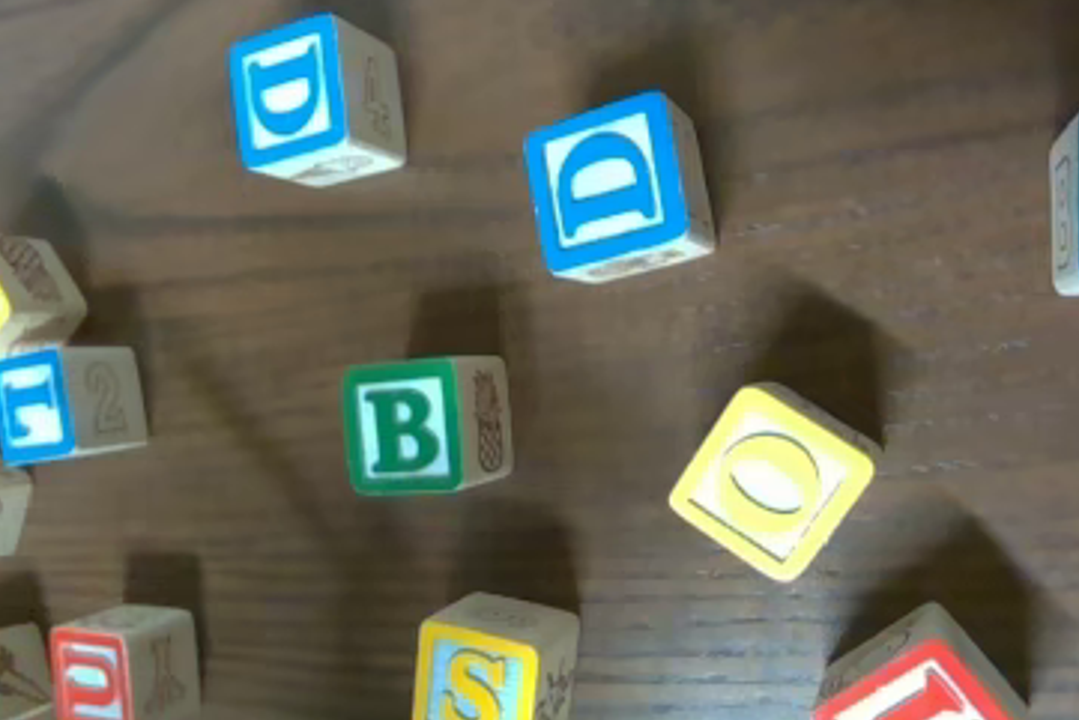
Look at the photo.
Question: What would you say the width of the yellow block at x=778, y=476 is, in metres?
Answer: ~0.029 metres

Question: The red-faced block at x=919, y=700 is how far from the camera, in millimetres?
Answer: ~182 millimetres

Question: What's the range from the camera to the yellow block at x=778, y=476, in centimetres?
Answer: ~18.8 centimetres

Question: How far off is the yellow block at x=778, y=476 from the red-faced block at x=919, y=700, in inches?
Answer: ~1.9 inches

